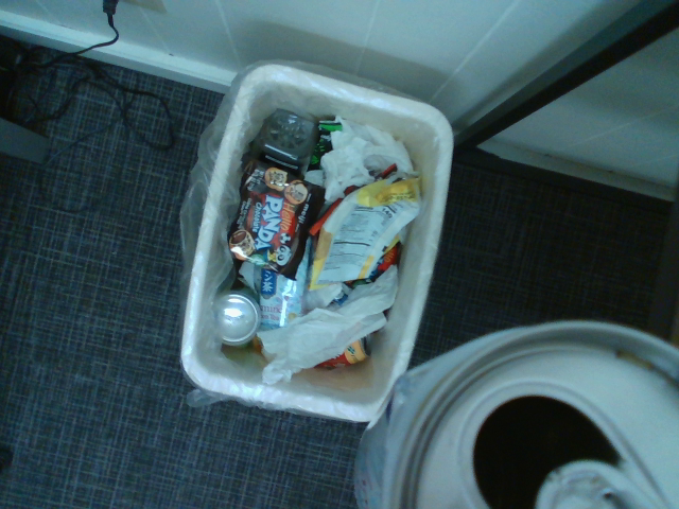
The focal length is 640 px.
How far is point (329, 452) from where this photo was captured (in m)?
0.919

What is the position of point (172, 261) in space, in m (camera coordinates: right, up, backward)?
(-0.235, -0.018, -0.899)

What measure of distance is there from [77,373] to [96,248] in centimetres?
17.4

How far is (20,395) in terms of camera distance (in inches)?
34.89

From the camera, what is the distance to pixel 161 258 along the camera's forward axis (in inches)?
35.32

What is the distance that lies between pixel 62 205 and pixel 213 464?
41.6cm

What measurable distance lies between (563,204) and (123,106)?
2.124ft

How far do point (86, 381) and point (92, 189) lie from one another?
26.4cm

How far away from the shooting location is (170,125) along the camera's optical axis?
0.895m

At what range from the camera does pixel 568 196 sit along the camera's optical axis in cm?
96.4

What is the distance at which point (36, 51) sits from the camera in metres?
0.872

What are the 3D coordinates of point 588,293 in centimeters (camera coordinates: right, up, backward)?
(36.9, -6.7, -96.7)

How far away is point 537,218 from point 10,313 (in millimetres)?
757

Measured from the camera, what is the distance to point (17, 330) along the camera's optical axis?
0.884m

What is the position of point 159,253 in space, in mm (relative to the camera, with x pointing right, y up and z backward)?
(-252, -8, -897)

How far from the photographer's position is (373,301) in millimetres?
687

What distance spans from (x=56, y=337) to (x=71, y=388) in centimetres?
7.3

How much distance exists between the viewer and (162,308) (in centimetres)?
89.8
